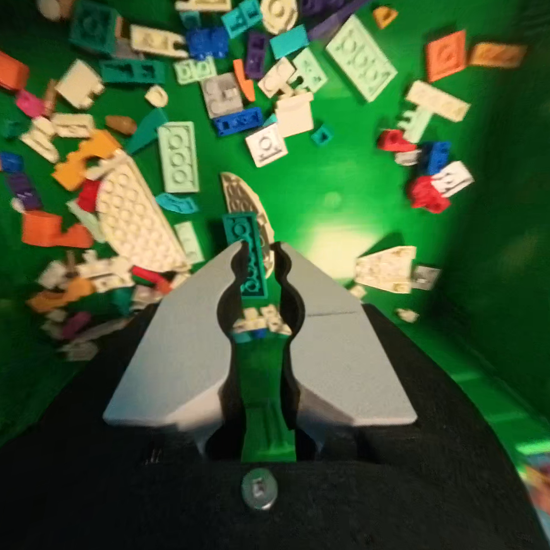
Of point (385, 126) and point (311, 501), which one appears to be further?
point (385, 126)

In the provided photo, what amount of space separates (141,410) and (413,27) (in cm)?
18.9

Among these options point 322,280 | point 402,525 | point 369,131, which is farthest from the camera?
point 369,131

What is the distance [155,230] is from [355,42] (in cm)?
13.2

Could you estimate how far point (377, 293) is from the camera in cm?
21.6

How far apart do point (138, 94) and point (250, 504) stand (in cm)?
16.0

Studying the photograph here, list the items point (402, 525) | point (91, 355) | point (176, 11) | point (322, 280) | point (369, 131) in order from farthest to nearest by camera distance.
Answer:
point (91, 355)
point (369, 131)
point (176, 11)
point (322, 280)
point (402, 525)

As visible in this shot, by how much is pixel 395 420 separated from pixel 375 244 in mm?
144

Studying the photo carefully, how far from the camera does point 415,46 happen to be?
14.9 centimetres

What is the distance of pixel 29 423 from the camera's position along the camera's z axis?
6.02 inches

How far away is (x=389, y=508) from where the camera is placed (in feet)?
0.16

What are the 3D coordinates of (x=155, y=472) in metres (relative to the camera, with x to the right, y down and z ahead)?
(-0.020, 0.033, 0.052)

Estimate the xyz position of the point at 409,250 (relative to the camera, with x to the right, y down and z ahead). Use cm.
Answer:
(8.3, -1.6, 19.6)

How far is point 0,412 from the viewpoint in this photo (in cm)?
15.0

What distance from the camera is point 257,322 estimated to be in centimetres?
20.2

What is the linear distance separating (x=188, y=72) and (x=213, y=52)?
0.01m

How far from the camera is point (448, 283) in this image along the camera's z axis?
0.21 meters

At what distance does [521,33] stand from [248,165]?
5.59 inches

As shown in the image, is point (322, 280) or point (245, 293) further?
point (245, 293)

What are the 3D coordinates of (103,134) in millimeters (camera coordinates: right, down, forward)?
(-78, -64, 138)

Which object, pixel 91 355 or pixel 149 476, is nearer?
pixel 149 476

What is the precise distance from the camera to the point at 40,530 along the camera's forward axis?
4.6 centimetres

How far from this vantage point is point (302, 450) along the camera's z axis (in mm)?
144
